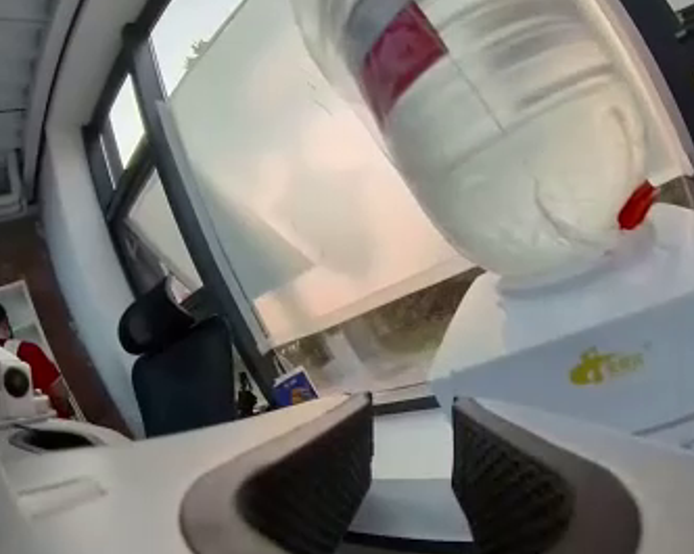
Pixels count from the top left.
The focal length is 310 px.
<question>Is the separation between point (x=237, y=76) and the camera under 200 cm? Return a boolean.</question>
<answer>True</answer>
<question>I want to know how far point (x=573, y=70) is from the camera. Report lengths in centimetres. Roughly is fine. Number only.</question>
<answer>16</answer>
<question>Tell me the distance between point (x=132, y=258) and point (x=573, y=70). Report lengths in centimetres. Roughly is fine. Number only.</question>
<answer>237</answer>
